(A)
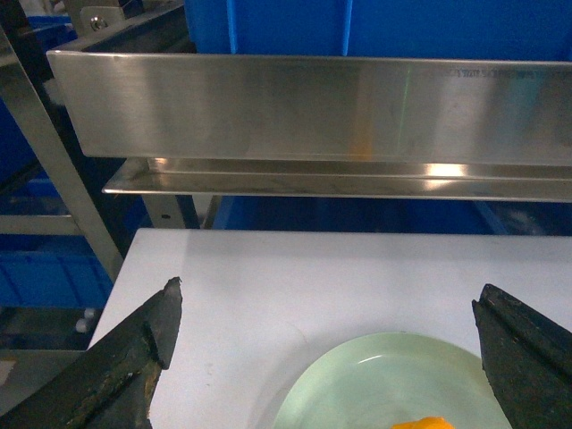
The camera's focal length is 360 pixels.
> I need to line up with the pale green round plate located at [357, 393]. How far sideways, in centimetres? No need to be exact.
right: 4
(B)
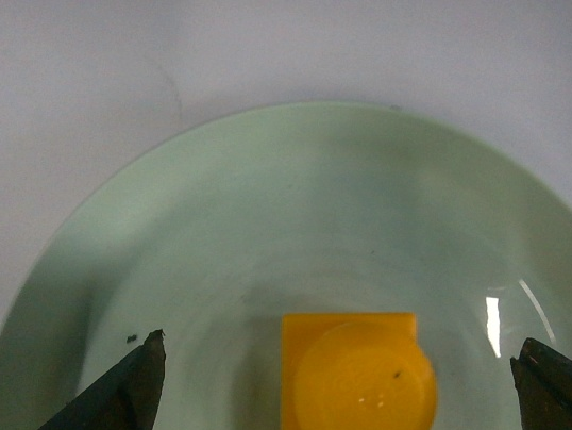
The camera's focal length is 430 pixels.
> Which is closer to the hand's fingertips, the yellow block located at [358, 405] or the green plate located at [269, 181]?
yellow block
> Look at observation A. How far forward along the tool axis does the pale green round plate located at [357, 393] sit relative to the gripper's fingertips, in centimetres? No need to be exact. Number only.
8
